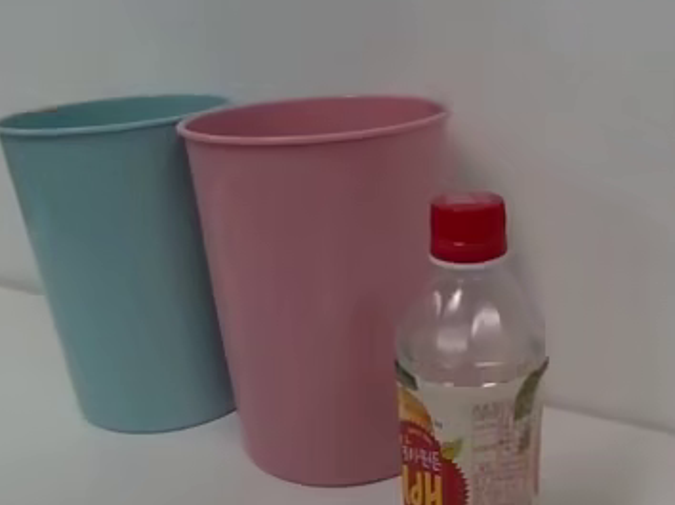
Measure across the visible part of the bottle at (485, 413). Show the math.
Actual span ≈ 6.1 cm
Opposite edges: (399, 413), (540, 413)
Apparent span = 540 - 399 = 141 px
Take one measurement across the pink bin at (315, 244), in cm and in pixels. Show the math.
Actual span ≈ 26.4 cm
Opposite edges: (312, 100), (339, 483)
Apparent span = √((339 - 312)² + (483 - 100)²) = 384 px
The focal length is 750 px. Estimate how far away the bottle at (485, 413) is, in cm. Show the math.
Depth = focal length × actual span / apparent span = 750 × 6.1 / 141 = 32.4 cm
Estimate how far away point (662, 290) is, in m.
0.49
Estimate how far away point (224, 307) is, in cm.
46.4
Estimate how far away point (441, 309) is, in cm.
30.9
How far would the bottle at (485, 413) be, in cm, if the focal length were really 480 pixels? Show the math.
Depth = focal length × actual span / apparent span = 480 × 6.1 / 141 = 20.8 cm
